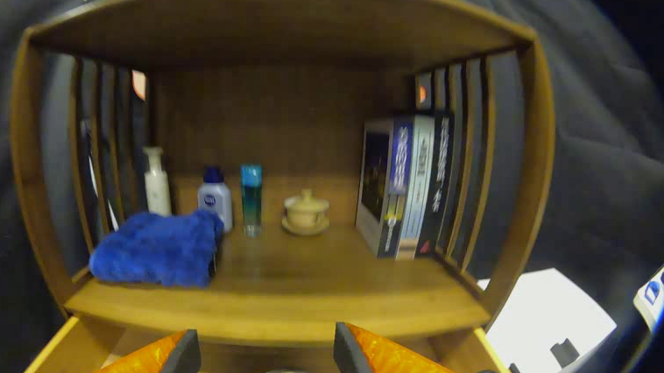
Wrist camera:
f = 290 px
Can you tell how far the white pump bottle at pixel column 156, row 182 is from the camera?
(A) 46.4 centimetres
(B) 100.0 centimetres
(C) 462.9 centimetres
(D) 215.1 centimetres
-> (A) 46.4 centimetres
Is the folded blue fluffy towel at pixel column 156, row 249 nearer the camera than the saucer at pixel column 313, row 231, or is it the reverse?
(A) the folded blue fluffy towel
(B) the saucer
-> (A) the folded blue fluffy towel
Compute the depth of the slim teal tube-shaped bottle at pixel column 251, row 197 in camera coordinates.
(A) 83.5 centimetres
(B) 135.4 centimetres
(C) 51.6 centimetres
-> (C) 51.6 centimetres
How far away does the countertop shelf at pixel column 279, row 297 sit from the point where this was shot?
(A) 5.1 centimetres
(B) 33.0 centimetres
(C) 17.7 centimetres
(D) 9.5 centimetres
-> (B) 33.0 centimetres
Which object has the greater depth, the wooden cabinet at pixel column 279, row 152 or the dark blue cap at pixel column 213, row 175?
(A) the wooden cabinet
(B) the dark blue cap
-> (A) the wooden cabinet
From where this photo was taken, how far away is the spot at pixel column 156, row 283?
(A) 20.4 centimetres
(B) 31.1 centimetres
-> (B) 31.1 centimetres
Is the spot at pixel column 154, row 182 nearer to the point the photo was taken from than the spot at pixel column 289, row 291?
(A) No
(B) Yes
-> (A) No
